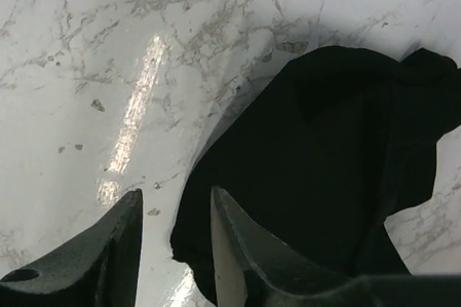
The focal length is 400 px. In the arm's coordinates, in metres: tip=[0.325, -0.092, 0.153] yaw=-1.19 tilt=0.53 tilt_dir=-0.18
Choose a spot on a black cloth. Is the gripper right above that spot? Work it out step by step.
Black cloth: pixel (330, 152)
Going straight down, the gripper lands at: (113, 91)
Gap right in the picture ≈ 0.149 m
Gap up in the picture ≈ -0.050 m
Picture right, in the arm's axes = (cos(yaw), sin(yaw)) = (cos(-1.19), sin(-1.19)) = (0.372, -0.928)
Picture up, in the arm's axes = (-sin(yaw), cos(yaw)) = (0.928, 0.372)
Move = gap right × picture right + gap up × picture up = 0.149 × (0.372, -0.928) + (-0.050) × (0.928, 0.372) = (0.009, -0.157) m
Goal = tip + move = (0.325, -0.092) + (0.009, -0.157) = (0.334, -0.249) m
Distance to move = √(0.009² + (-0.157)²) = 0.157 m
Lined up (within 0.02 m)? 0.157 ≥ 0.02, so no
